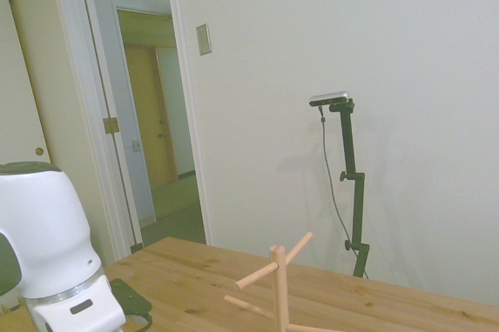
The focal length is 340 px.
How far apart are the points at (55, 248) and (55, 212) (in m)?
0.035
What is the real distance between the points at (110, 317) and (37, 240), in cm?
10.3
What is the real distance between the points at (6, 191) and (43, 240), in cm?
5.6
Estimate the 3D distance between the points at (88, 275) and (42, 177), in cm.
11.3
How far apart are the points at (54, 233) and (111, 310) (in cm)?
9.5
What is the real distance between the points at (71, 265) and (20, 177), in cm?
10.1
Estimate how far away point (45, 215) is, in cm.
33.1
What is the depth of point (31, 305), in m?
0.353
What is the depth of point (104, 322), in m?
0.335
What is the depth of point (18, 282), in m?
0.330
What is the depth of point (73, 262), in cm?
35.6
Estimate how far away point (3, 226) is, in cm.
32.0
